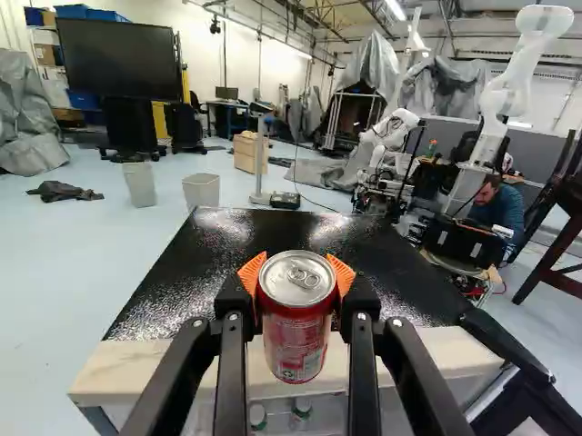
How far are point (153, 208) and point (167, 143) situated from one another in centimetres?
302.3

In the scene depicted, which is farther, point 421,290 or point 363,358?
point 421,290

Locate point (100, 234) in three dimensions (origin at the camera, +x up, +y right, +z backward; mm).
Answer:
(-60, -1542, -1665)

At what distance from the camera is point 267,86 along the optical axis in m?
7.701

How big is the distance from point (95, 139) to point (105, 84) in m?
2.187

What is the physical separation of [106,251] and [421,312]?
193.9cm

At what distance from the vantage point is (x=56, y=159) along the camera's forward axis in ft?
9.595

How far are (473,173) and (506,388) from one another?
136.9 centimetres

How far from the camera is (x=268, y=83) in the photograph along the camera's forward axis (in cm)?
765.6

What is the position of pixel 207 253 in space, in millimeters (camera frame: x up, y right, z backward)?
(-45, -153, -364)

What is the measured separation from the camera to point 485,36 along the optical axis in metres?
5.635

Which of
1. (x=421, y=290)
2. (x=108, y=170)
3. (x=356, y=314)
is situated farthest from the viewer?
(x=108, y=170)

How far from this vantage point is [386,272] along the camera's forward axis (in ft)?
1.197

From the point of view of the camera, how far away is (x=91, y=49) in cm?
269.2

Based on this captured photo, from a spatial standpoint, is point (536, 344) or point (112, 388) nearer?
point (112, 388)

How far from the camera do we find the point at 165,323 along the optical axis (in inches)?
9.70

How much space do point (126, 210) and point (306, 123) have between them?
734.2cm

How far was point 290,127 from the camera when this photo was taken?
25.137ft

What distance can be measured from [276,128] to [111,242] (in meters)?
7.182

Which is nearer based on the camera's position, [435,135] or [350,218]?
[350,218]

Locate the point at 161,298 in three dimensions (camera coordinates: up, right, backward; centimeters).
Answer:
(-9.2, -17.6, -27.7)

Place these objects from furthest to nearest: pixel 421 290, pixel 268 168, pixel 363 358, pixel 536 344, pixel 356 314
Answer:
pixel 268 168, pixel 536 344, pixel 421 290, pixel 356 314, pixel 363 358

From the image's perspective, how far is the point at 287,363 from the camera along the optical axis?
17.8 cm
